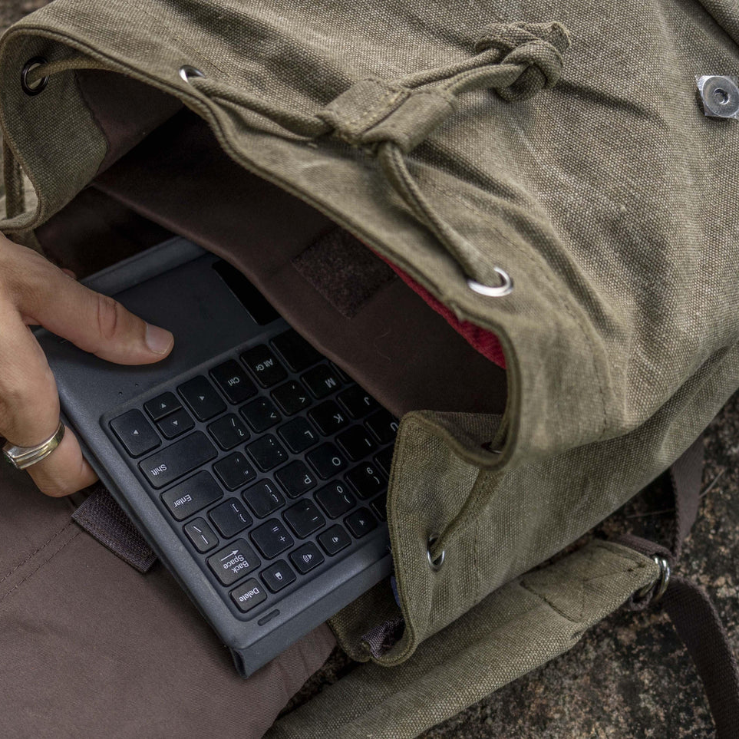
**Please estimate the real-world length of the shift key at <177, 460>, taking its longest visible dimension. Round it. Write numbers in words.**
three centimetres

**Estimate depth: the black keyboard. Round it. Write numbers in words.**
forty-two centimetres

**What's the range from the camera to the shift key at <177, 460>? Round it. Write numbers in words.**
forty-one centimetres

